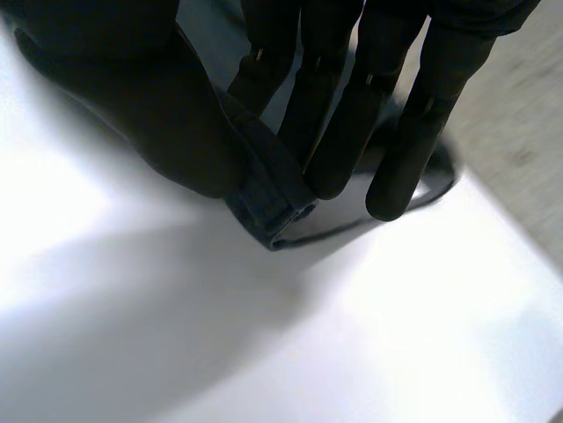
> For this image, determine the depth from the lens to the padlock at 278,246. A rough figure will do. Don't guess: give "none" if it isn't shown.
none
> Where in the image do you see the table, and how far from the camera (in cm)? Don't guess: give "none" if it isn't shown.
369,335, 19 centimeters
